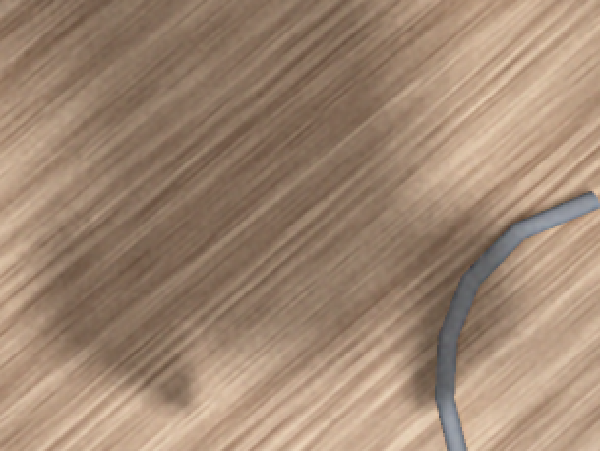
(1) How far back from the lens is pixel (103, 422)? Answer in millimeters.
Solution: 200
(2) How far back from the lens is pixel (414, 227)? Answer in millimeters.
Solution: 200
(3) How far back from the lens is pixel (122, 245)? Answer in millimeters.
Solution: 200
